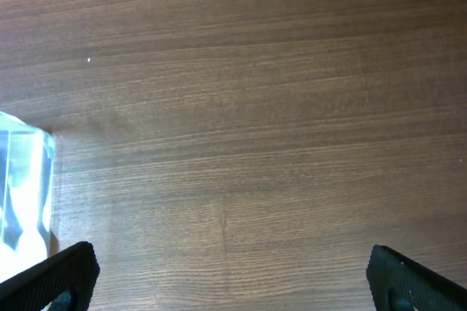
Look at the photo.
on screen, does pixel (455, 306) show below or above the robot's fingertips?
below

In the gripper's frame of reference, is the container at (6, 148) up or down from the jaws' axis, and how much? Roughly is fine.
down: 5 cm

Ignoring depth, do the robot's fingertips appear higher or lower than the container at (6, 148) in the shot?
lower

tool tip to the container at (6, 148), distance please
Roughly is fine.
33 cm

